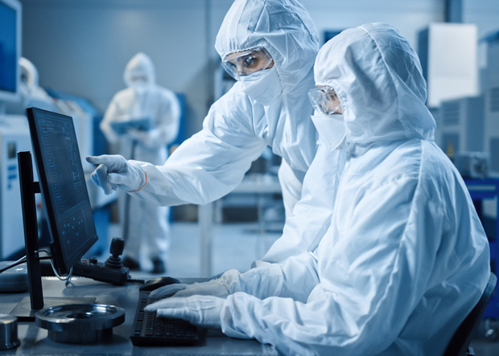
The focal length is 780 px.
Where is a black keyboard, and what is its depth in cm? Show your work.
Pixel: (162, 328)
Edge pixels: (134, 318), (200, 341)
Span in pixels = √((200 − 134)² + (341 − 318)²) = 70 px
Real span ≈ 15.1 cm
Depth = focal length × real span ÷ span in pixels = 780 × 15.1 ÷ 70 = 168.3 cm
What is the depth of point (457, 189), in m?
1.771
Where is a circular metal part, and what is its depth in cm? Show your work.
Pixel: (80, 321)
Edge pixels: (36, 324), (124, 320)
Span in pixels = √((124 − 36)² + (324 − 320)²) = 88 px
Real span ≈ 18.7 cm
Depth = focal length × real span ÷ span in pixels = 780 × 18.7 ÷ 88 = 165.8 cm
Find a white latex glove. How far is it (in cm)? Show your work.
Pixel: (192, 289)
Edge pixels: (150, 292), (227, 288)
Span in pixels = √((227 − 150)² + (292 − 288)²) = 77 px
Real span ≈ 18.6 cm
Depth = focal length × real span ÷ span in pixels = 780 × 18.6 ÷ 77 = 188.4 cm
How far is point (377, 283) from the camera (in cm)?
163.6
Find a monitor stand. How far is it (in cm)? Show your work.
Pixel: (31, 248)
Edge pixels: (23, 152), (33, 319)
Span in pixels = √((33 − 23)² + (319 − 152)²) = 167 px
Real span ≈ 39.2 cm
Depth = focal length × real span ÷ span in pixels = 780 × 39.2 ÷ 167 = 183.1 cm
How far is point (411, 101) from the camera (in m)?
1.789
